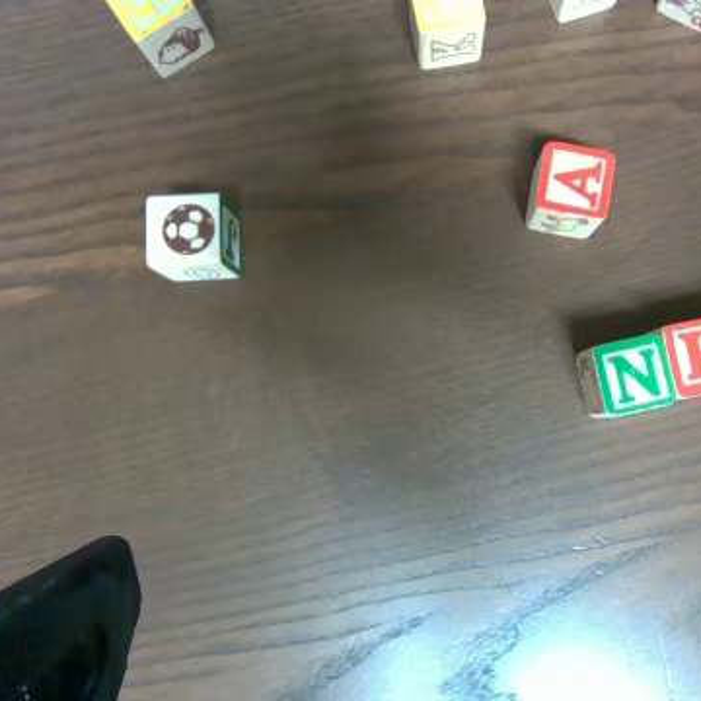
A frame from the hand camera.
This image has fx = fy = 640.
> If the block at (x=573, y=178) were pushed directly toward the centre of the photo, which way would it move in the image, left or right?
left
> If your eyes travel up the frame, which of the cube at (x=460, y=51) or the block at (x=573, y=178) is the final one they meet?
the cube
> Pushing the block at (x=573, y=178) rightward: does that bring it nearer the image centre?
no
